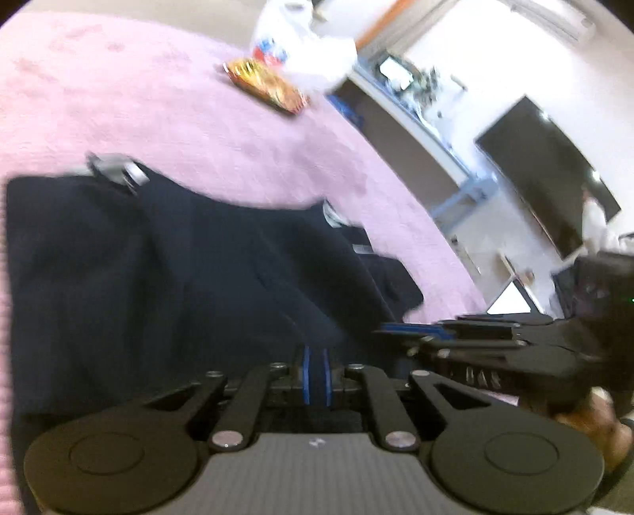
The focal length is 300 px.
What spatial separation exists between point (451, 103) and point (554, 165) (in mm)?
866

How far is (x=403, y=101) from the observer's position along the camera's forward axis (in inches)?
60.66

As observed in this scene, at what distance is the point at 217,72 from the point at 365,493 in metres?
0.823

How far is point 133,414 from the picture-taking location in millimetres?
60

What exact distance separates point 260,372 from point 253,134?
0.473 metres

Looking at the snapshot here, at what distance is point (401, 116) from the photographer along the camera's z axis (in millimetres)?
1460

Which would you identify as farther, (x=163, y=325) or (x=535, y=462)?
(x=163, y=325)

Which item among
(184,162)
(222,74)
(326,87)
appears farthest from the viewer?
(326,87)

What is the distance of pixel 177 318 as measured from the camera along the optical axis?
194 millimetres

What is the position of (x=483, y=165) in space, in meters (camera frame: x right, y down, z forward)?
(1.108, -0.754, 1.633)

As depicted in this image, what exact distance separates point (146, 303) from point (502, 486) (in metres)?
0.216

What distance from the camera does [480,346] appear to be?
0.570 feet

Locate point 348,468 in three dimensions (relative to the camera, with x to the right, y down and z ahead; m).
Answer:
(0.006, 0.037, 0.050)

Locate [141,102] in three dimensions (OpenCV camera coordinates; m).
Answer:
(-0.268, -0.272, 0.336)

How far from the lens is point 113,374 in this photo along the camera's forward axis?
14.1 centimetres

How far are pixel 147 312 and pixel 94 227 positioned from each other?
8.7 cm

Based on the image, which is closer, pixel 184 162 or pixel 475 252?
pixel 184 162

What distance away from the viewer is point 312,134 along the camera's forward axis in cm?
64.8

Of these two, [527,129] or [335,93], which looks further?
[335,93]

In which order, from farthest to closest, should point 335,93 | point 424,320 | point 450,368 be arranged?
1. point 335,93
2. point 424,320
3. point 450,368

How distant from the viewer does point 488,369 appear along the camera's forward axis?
0.151 metres

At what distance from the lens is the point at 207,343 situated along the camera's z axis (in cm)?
19.8

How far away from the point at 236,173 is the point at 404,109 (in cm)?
147.9
